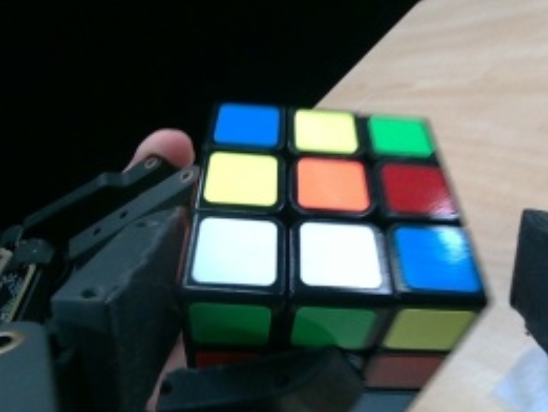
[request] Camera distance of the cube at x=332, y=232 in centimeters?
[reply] 8.9
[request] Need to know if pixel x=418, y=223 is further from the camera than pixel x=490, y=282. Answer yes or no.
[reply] no
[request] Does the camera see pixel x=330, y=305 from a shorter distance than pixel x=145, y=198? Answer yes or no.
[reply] yes
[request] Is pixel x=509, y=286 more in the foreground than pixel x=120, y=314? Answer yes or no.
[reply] no
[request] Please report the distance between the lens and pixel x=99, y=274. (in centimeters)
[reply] 7.0
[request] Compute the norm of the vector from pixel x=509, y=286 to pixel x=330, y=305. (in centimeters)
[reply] 18.8
